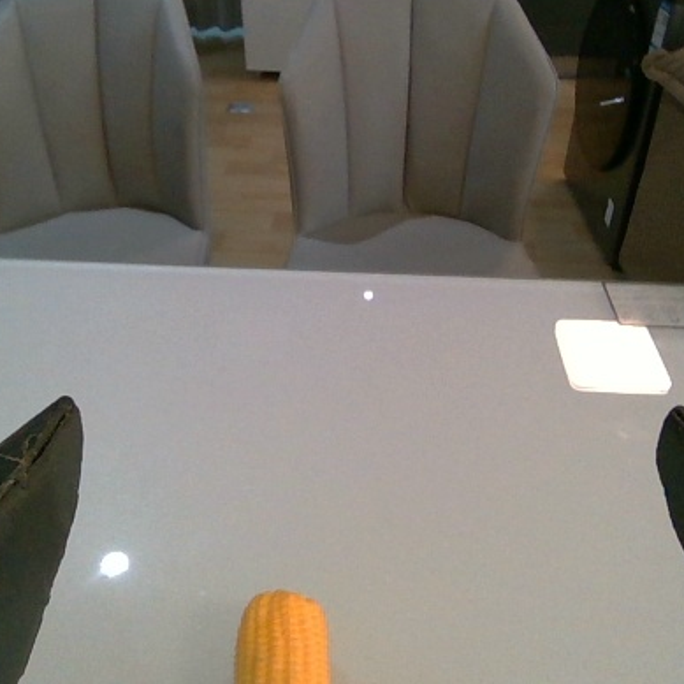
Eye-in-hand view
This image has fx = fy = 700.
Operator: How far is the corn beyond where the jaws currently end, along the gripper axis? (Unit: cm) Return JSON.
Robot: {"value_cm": 14.0}
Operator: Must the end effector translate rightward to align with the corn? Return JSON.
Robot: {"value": false}
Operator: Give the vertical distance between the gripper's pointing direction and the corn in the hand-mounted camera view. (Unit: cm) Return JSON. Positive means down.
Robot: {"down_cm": 27.3}
